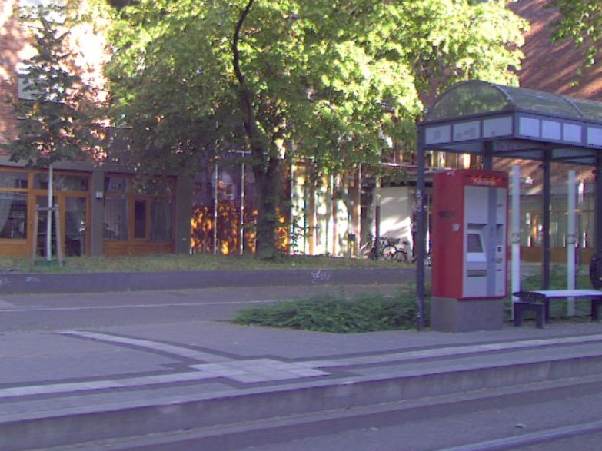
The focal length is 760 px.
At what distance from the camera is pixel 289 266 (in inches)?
753

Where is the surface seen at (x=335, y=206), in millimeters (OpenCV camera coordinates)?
(1538, -914, 38633)

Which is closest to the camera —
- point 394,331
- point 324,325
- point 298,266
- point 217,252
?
point 394,331

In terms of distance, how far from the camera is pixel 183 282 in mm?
16325

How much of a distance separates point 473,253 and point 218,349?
14.3 ft

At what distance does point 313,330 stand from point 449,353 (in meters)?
1.72

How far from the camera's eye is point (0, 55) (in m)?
23.3

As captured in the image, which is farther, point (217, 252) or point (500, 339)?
point (217, 252)

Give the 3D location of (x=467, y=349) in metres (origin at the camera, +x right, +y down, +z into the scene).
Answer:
(1.54, 1.15, 7.71)

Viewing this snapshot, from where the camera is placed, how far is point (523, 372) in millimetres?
7664

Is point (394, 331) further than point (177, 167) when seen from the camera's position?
No

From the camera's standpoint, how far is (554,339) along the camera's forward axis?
870 centimetres

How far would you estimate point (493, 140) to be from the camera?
1123cm

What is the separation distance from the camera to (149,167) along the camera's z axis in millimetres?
23186

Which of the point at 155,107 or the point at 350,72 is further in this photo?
the point at 155,107

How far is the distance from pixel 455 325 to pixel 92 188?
60.1 ft

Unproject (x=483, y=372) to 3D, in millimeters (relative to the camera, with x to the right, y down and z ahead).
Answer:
(1604, 1277, 7331)

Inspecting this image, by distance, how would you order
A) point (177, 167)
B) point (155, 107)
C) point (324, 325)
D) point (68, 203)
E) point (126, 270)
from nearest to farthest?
1. point (324, 325)
2. point (126, 270)
3. point (155, 107)
4. point (68, 203)
5. point (177, 167)

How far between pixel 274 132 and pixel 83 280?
31.7ft

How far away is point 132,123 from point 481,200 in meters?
14.6

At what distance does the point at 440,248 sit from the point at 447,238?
15 cm

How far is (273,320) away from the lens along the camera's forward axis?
33.2 ft

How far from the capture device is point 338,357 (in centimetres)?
702
